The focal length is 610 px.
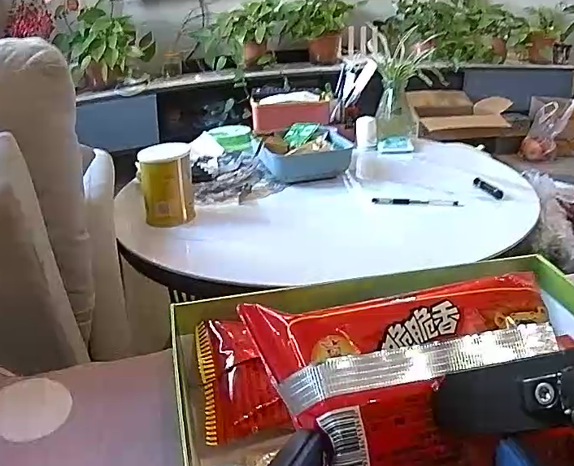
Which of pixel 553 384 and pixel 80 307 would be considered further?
pixel 80 307

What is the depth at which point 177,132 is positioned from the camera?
2.315 meters

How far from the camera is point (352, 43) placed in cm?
248.0

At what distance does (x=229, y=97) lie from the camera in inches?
91.31

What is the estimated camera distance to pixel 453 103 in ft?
8.011

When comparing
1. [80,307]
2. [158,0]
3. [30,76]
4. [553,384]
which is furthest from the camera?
[158,0]

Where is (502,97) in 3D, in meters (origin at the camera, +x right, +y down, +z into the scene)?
(0.902, -0.597, 2.469)

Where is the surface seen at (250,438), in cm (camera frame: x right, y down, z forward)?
(-2.3, 11.3, 32.7)

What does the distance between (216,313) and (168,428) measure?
8.1 centimetres

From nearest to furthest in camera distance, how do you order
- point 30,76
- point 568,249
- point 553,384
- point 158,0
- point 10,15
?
point 553,384 → point 30,76 → point 568,249 → point 10,15 → point 158,0

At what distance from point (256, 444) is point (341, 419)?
207 mm

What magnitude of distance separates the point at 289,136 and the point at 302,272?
0.483 m

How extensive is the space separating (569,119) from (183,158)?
2195mm

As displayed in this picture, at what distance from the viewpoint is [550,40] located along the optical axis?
8.686 ft

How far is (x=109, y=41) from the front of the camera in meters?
2.106

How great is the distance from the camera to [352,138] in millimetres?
1322

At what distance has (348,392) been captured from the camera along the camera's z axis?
13.9 cm

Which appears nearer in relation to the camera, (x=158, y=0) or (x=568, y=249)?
(x=568, y=249)

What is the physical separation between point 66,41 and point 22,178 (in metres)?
1.906

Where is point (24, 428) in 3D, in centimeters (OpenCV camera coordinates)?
(-18.7, 12.6, 38.1)

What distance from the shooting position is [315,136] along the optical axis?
1193mm

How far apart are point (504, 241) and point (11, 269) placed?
64.8 cm

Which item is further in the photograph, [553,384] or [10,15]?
[10,15]
